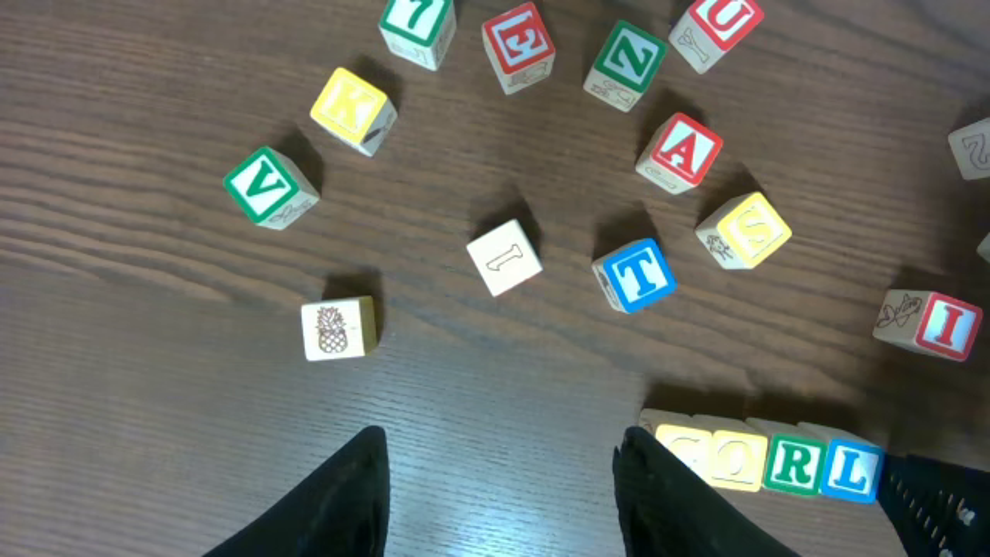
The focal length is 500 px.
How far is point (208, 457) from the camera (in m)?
0.29
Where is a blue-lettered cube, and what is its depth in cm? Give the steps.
Position in the image: (634, 276)
Endpoints: (620, 247), (649, 305)
Size in pixels = √((649 − 620)² + (305 − 247)²) = 65 px
Actual size ≈ 3.4 cm
Depth = focal length × actual size / size in pixels = 500 × 3.4 / 65 = 26.2 cm
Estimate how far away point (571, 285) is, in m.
0.29
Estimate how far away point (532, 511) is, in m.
0.29
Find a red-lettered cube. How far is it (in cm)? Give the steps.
Position in the image: (678, 155)
Endpoints: (660, 185), (698, 124)
Size in pixels = √((698 − 660)² + (185 − 124)²) = 72 px
Actual size ≈ 3.6 cm
Depth = focal length × actual size / size in pixels = 500 × 3.6 / 72 = 25.0 cm
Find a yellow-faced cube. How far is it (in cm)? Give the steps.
Position in the image: (356, 115)
Endpoints: (323, 92), (387, 132)
Size in pixels = √((387 − 323)² + (132 − 92)²) = 75 px
Actual size ≈ 3.8 cm
Depth = focal length × actual size / size in pixels = 500 × 3.8 / 75 = 25.3 cm
